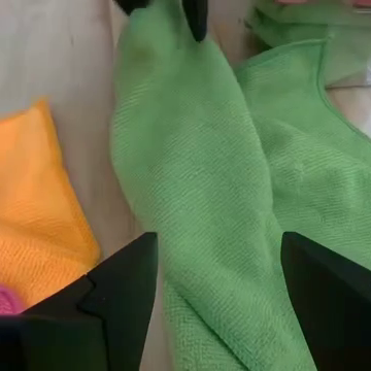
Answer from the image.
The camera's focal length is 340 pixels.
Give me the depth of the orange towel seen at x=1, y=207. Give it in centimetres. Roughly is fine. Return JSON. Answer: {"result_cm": 17}
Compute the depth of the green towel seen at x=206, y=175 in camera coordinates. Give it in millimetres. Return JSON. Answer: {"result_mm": 176}
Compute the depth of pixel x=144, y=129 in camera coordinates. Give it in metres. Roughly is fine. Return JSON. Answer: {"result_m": 0.19}
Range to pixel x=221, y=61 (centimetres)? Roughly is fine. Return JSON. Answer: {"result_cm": 20}
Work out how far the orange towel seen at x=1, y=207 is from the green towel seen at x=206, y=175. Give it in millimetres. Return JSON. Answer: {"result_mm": 108}
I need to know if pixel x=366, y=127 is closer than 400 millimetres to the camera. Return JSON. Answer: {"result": true}
